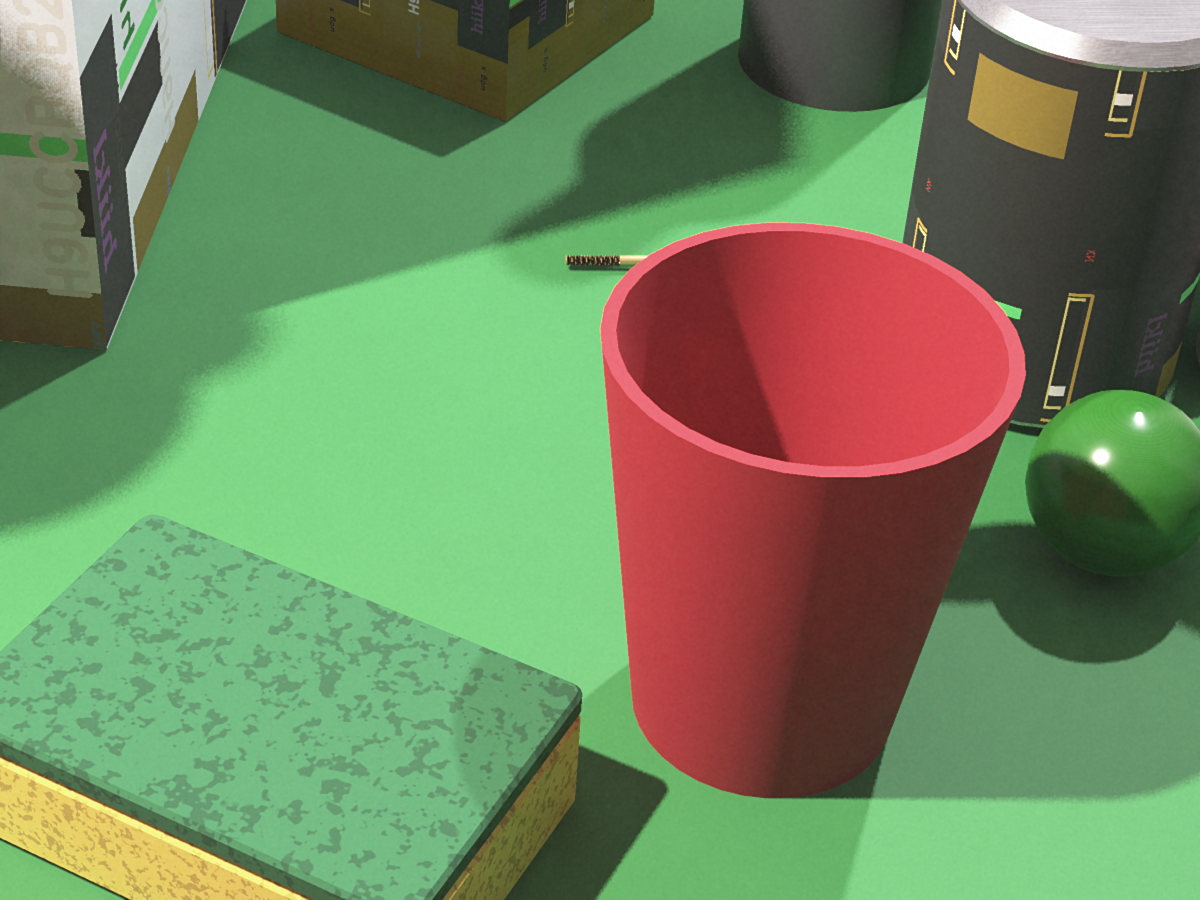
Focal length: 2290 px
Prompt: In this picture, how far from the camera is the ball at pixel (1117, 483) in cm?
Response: Approximately 50.6 cm.

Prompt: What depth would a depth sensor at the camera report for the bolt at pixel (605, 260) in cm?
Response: Roughly 61.6 cm from the viewpoint.

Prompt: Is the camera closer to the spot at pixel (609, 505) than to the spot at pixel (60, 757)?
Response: No.

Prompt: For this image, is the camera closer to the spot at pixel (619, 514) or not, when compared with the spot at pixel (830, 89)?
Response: Yes.

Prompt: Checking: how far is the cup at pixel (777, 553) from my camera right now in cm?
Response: I'd say 41.9 cm.

